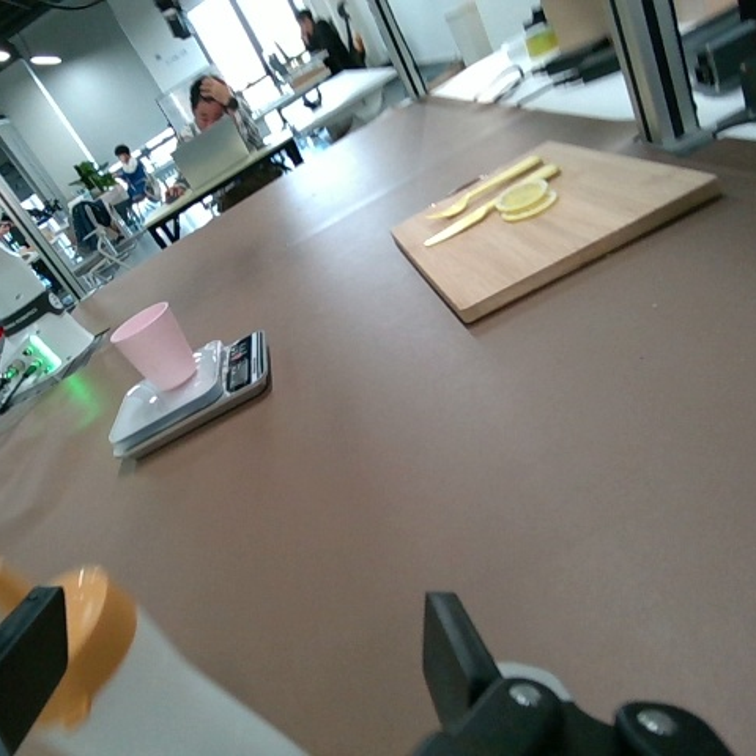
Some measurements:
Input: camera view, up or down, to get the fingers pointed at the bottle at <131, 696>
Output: down
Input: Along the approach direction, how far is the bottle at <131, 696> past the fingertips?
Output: 4.3 centimetres
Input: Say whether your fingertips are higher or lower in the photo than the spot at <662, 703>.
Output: higher
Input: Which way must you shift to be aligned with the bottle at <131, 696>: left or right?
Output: left
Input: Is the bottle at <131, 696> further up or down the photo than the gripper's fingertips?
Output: down
